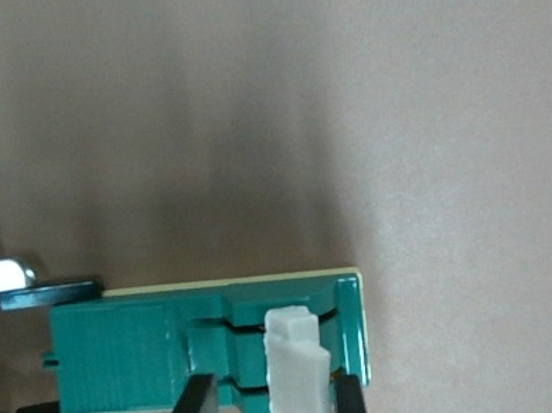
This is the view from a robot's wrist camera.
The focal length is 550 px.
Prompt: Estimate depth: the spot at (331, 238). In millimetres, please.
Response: about 233 millimetres

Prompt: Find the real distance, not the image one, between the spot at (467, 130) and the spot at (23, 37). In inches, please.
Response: about 7.7 inches

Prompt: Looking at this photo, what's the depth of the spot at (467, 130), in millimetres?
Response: about 228 millimetres

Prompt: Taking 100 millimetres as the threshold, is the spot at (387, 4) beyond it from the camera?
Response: yes

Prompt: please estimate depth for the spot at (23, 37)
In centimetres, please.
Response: about 24.1 centimetres

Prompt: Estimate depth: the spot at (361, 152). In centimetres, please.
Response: about 23.1 centimetres

